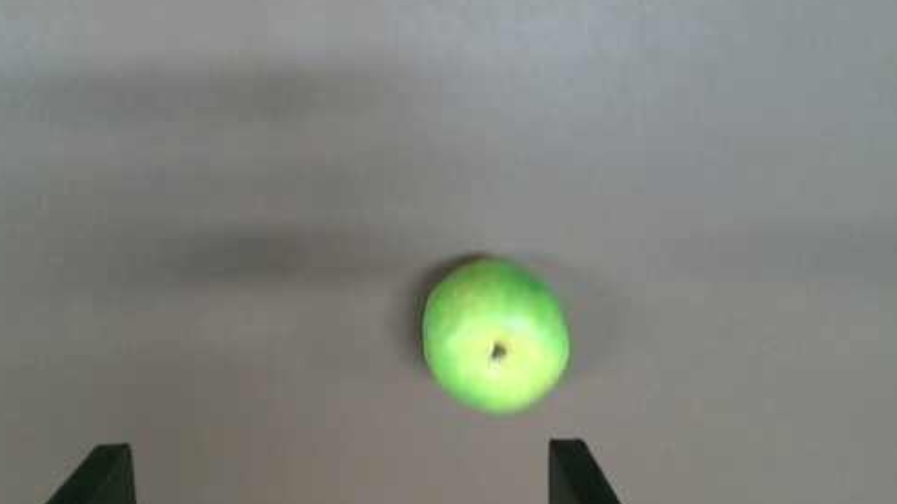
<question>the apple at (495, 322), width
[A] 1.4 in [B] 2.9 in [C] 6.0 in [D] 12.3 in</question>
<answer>[B]</answer>
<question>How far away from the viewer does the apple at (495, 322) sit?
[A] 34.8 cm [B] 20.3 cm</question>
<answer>[A]</answer>
